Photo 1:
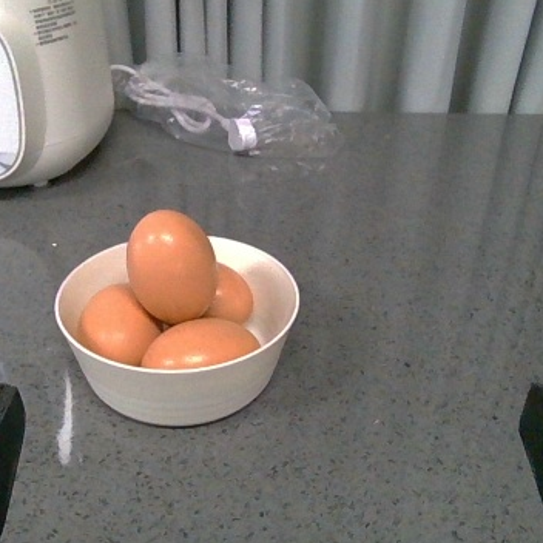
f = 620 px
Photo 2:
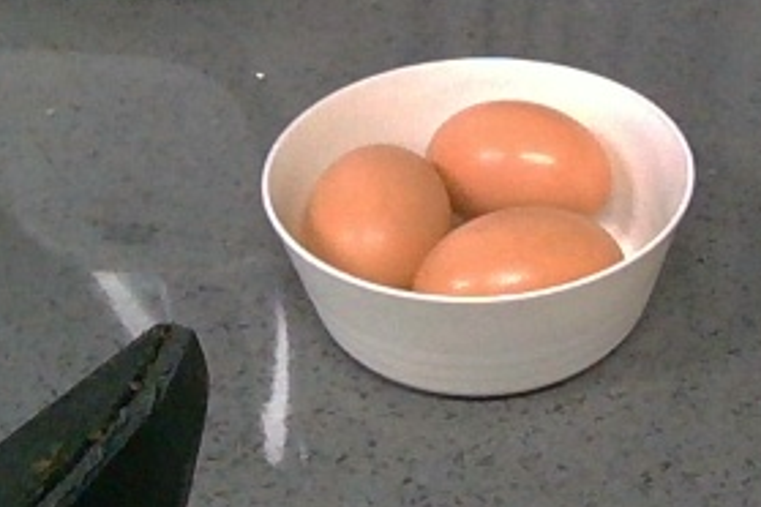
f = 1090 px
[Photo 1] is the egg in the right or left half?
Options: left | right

left

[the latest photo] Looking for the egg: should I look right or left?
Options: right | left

right

